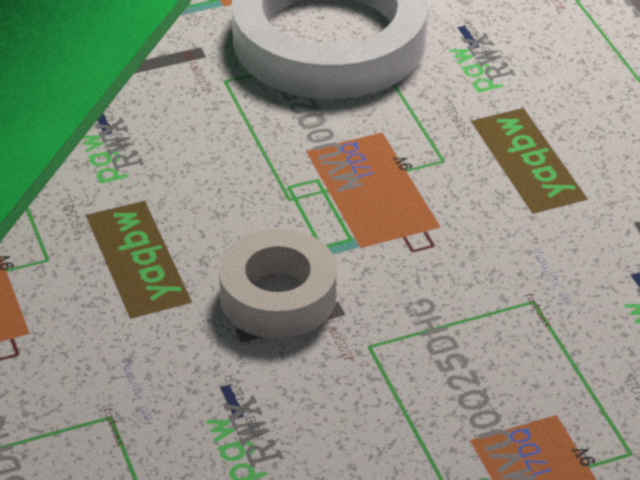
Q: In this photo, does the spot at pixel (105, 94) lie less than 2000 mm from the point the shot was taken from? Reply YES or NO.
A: YES
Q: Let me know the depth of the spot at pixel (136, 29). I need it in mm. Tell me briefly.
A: Roughly 1111 mm from the viewpoint.
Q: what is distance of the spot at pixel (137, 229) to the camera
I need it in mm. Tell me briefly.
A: About 1008 mm from the camera.
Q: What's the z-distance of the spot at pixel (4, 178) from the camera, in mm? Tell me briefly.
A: The depth is 1019 mm.
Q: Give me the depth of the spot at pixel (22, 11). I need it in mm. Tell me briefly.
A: Roughly 1122 mm.
